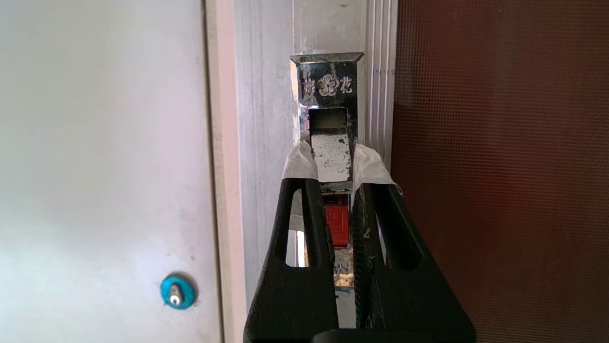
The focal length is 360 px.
For this image, determine the depth of point x=441, y=215. Tell me briefly. From the lens, point x=441, y=215 is about 34.8 cm away.
Estimate how far from the lens point x=40, y=313 is. Tell me briefly. Point x=40, y=313 appears at a camera distance of 47.9 cm.
From where this photo was taken, how far away is point x=60, y=228? Tell me briefly. Point x=60, y=228 has a depth from the camera of 44.7 cm.
How much further away from here is point x=30, y=253 than point x=457, y=273? Tell me briefly. The depth of point x=30, y=253 exceeds that of point x=457, y=273 by 10.7 cm.
